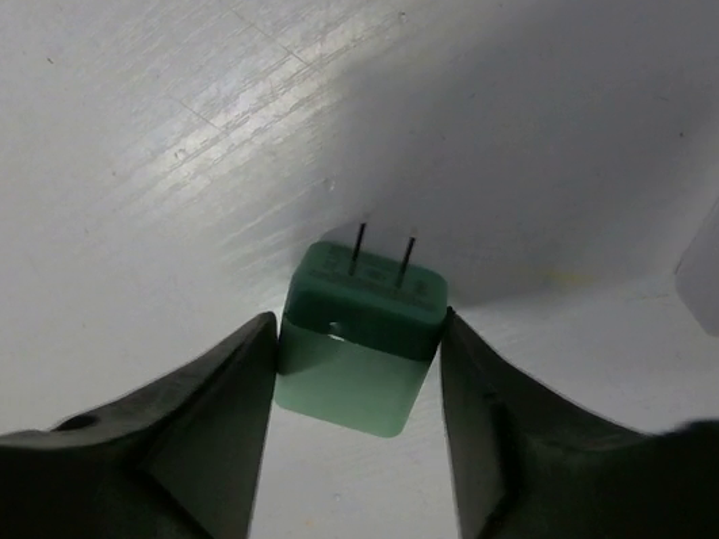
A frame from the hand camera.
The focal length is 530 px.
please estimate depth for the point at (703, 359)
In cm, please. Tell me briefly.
Roughly 15.0 centimeters from the viewpoint.
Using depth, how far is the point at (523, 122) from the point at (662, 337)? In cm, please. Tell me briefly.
Close to 7.5 centimeters.
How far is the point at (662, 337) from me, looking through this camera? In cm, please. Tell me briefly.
Estimated at 14.8 centimeters.
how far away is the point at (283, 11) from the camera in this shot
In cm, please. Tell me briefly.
12.6 centimeters, roughly.
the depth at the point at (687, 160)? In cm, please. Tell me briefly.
I'd estimate 12.6 centimeters.
